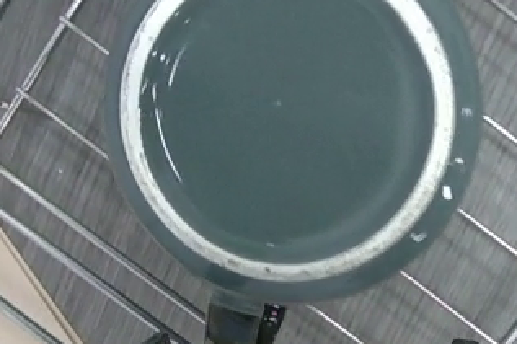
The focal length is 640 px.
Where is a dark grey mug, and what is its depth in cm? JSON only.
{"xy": [294, 100], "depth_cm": 13.2}
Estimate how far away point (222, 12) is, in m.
0.130
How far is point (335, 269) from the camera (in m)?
0.137
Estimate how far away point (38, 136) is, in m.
0.255
